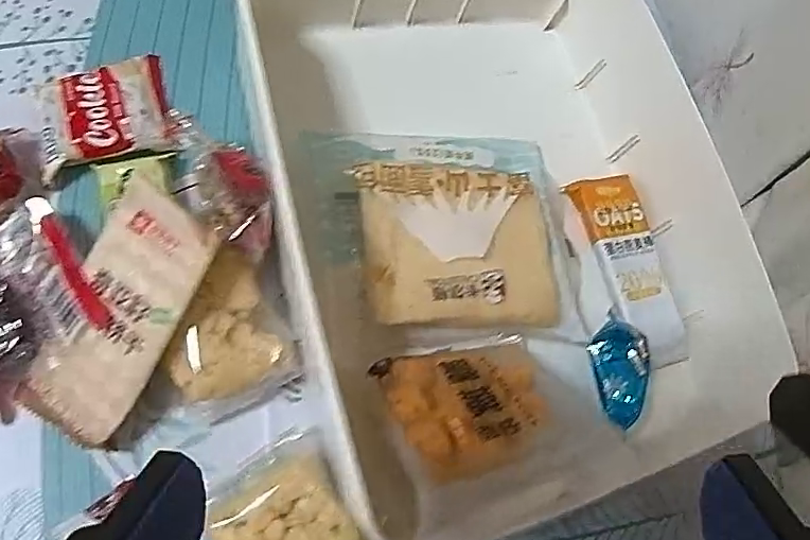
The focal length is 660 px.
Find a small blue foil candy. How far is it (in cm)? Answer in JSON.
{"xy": [617, 350], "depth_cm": 34.3}
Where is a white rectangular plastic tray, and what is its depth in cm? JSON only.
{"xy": [370, 30], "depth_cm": 40.4}
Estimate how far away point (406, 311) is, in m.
0.324
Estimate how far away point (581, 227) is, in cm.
39.7
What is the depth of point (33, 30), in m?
0.331
